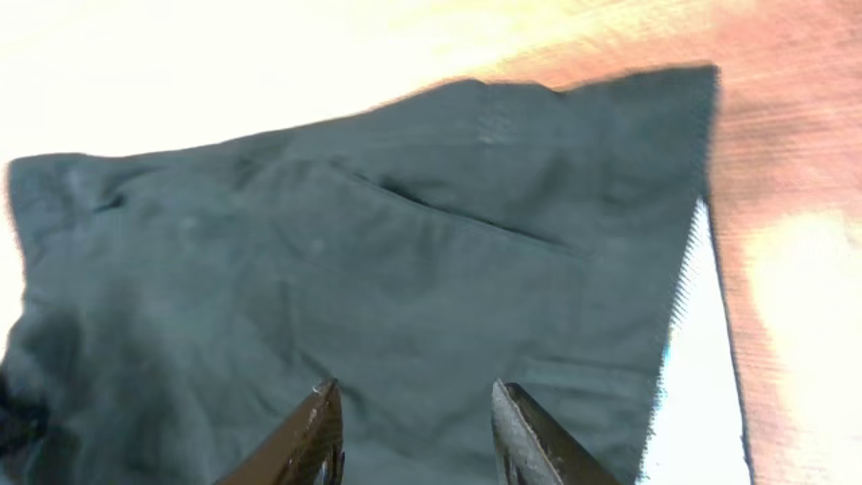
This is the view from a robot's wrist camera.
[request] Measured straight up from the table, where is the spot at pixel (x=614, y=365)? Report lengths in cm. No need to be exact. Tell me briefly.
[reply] Its height is 0 centimetres.
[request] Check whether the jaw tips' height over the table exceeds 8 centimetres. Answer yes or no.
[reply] Yes
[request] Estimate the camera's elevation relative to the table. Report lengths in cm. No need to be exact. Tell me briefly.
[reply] The camera is at 23 centimetres.
